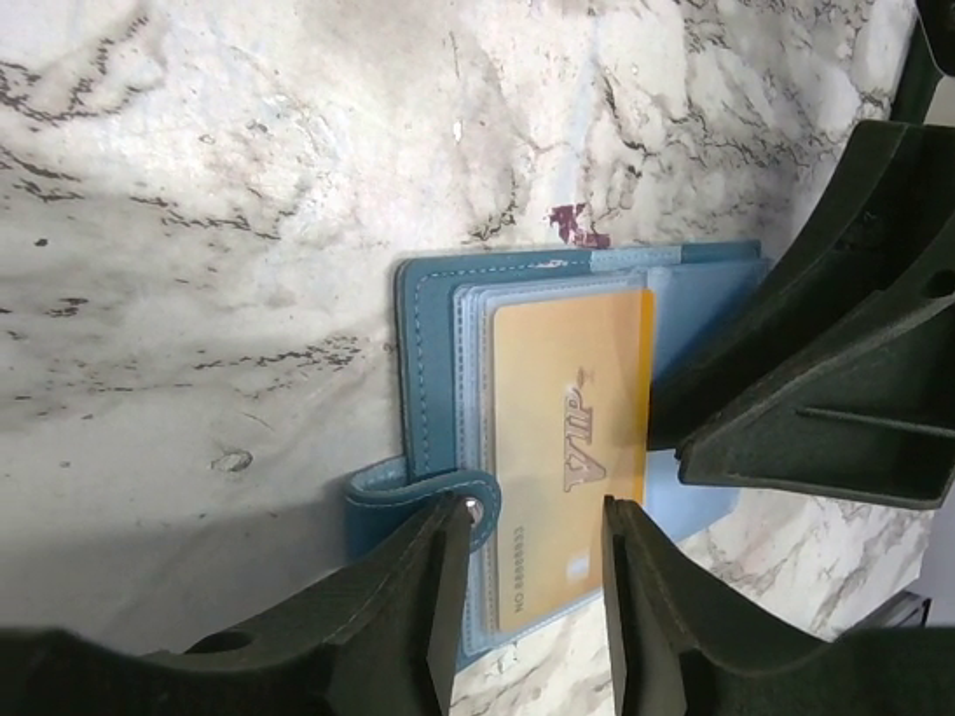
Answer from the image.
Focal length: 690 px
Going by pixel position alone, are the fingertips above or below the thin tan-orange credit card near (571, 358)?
below
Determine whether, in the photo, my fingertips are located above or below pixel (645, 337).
below
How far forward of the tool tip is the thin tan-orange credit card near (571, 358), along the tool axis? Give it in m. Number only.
0.048
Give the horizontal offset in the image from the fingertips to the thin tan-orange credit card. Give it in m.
0.009 right
